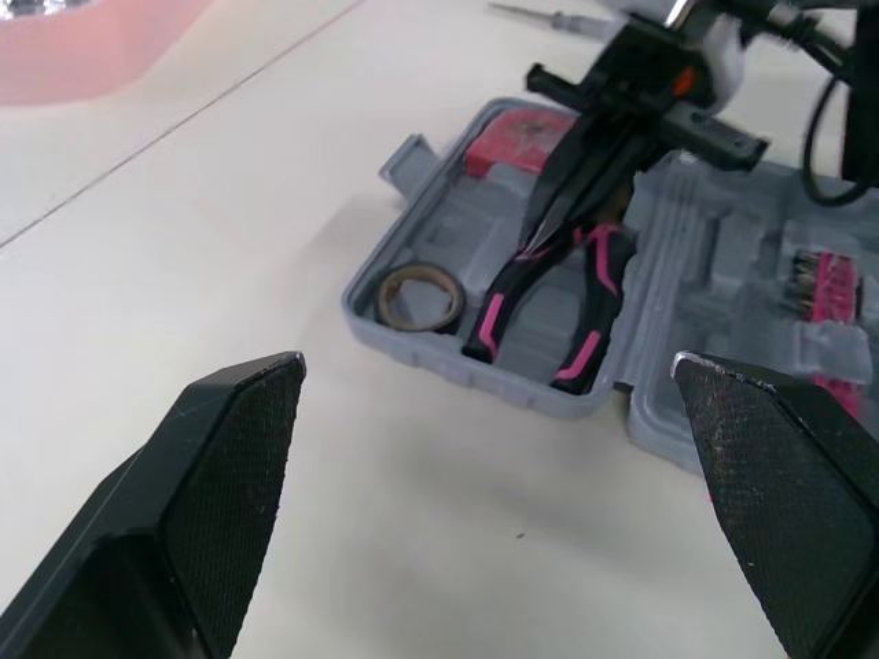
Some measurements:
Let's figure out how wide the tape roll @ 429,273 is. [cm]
4.0
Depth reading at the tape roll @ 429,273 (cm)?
25.8
